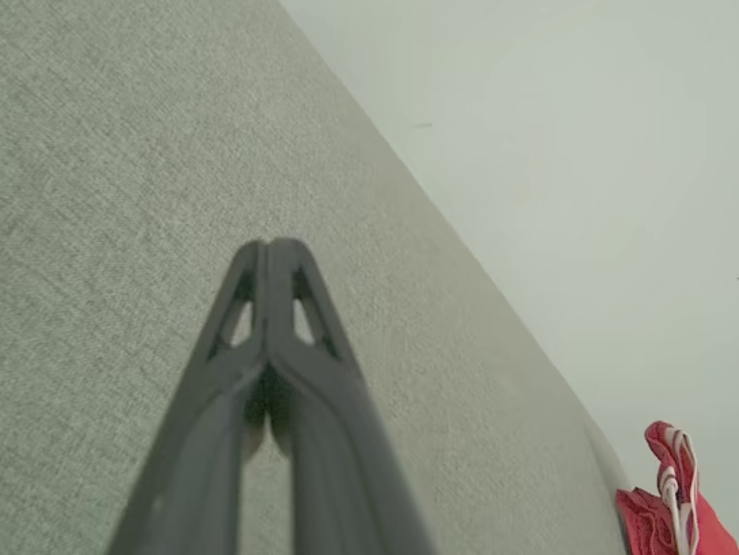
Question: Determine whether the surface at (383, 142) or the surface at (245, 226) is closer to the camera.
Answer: The surface at (245, 226).

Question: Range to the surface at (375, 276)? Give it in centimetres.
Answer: ~30.8 cm.

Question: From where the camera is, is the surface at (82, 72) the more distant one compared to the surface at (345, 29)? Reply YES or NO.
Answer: NO.

